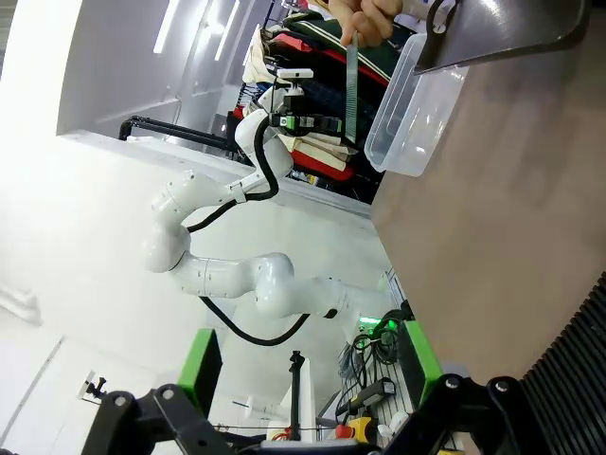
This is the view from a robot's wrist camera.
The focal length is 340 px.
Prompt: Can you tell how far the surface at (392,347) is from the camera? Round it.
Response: 0.8 metres.

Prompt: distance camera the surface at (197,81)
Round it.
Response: 4.1 metres.

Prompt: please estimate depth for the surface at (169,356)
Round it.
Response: 2.4 metres.

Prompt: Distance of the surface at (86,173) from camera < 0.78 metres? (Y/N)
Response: N.

